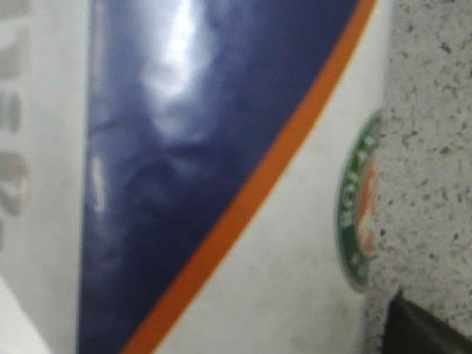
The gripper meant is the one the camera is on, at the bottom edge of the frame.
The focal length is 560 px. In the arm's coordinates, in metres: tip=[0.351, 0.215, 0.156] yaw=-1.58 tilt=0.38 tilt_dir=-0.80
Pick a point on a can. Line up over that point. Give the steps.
Can: pixel (180, 87)
Spot straight below the gripper: (189, 350)
Gap right in the image ≈ -0.011 m
Gap up in the image ≈ 0.050 m
Image right, in the arm's axes = (cos(yaw), sin(yaw)) = (cos(-1.58), sin(-1.58)) = (-0.009, -1.000)
Image up, in the arm's axes = (-sin(yaw), cos(yaw)) = (1.000, -0.009)
Move = gap right × image right + gap up × image up = -0.011 × (-0.009, -1.000) + 0.050 × (1.000, -0.009) = (0.050, 0.011) m
Goal = tip + move = (0.351, 0.215) + (0.050, 0.011) = (0.401, 0.226) m
Distance to move = √(0.050² + 0.011²) = 0.051 m
Lined up before the move (within 0.02 m)? 0.051 ≥ 0.02, so no
